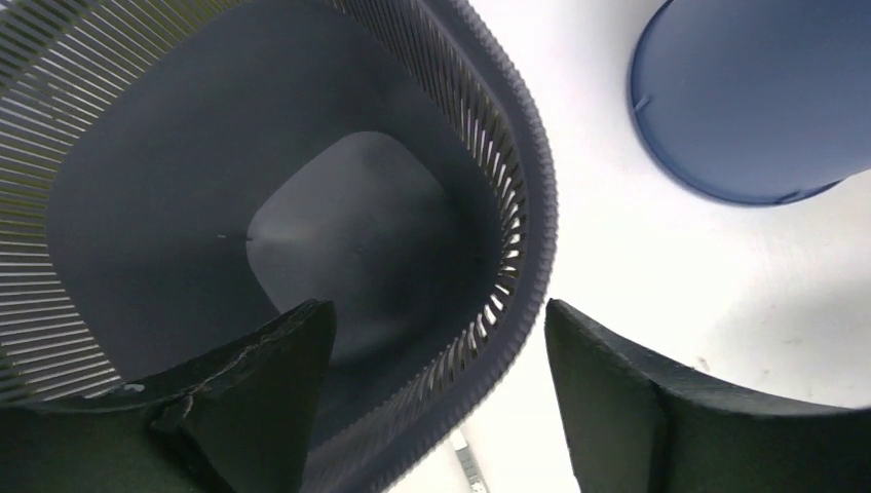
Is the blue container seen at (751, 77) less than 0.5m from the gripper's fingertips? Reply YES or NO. YES
